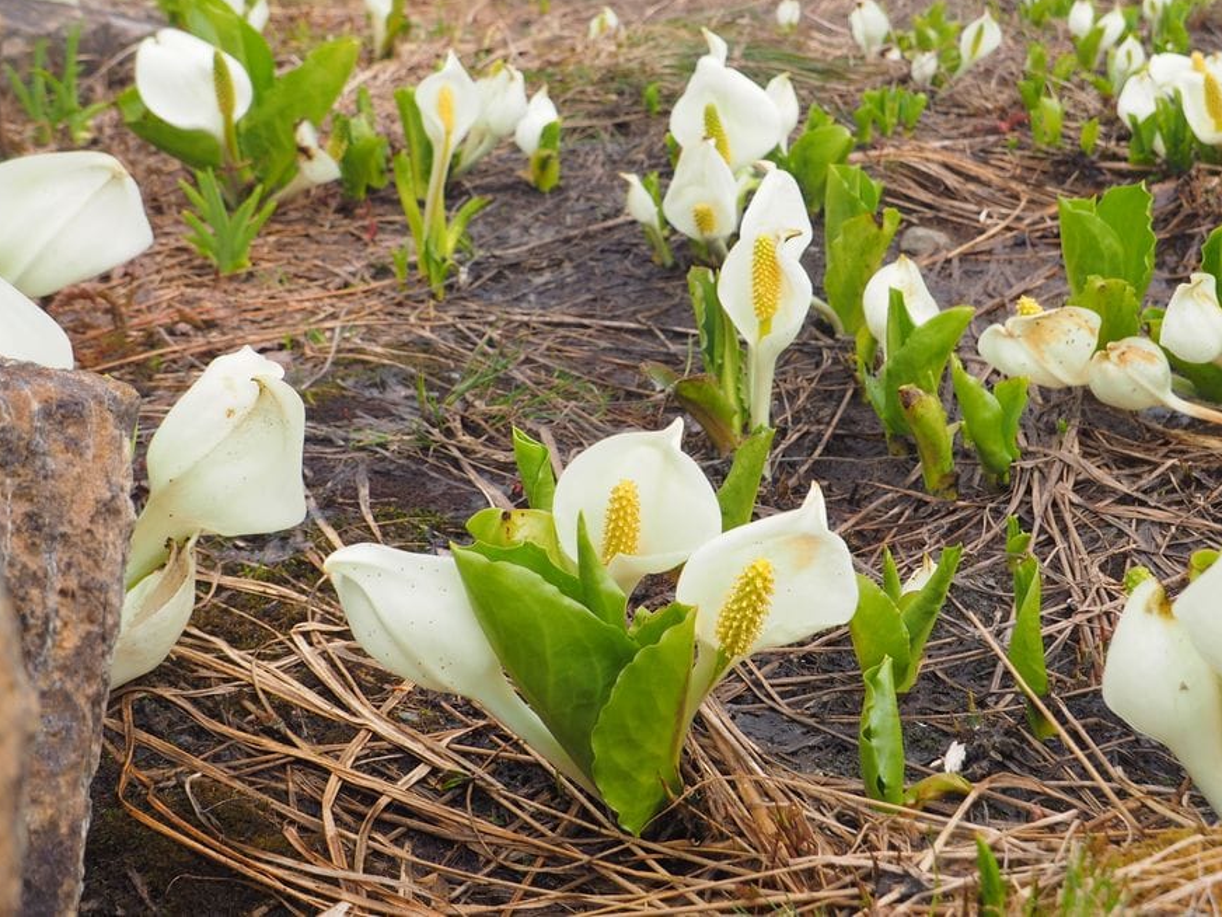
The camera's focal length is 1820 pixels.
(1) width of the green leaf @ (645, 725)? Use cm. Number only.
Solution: 4.3
